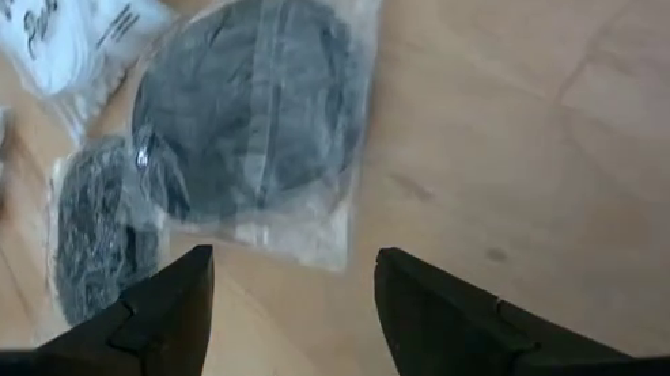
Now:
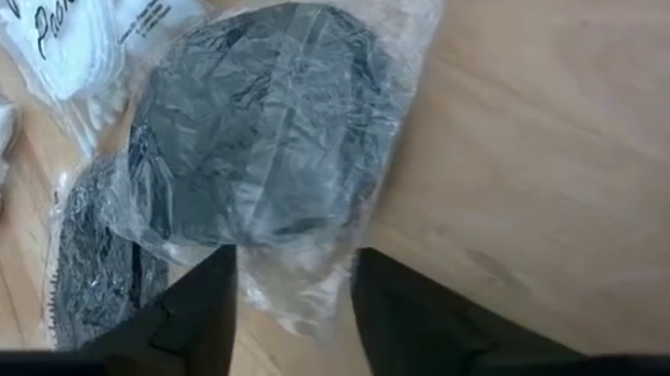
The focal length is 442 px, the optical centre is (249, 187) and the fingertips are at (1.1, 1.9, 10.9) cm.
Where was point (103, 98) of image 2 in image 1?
[88, 93]
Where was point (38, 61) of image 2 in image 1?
[29, 60]
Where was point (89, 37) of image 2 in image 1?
[71, 40]
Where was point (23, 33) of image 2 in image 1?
[15, 33]
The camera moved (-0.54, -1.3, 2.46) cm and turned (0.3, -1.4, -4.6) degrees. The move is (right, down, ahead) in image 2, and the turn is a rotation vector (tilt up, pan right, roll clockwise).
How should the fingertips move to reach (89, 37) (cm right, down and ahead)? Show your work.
Match in image 1: (71, 40)
Lens distortion: small
Without the rotation = (71, 40) rotated by (-0.3, 1.4, 4.6) degrees = (96, 31)
Parallax in x = 96 - 89 = 7 px, too small to triangulate
Estimated depth: about 16.8 cm
Right of the camera: about -6.2 cm
Down from the camera: about -5.8 cm
From the fingertips = (right, down, depth) - fingertips = (-6.2, -5.8, 16.8) - (1.1, 1.9, 10.9) = (-7.3, -7.7, 5.9) cm
Between the fingers? no
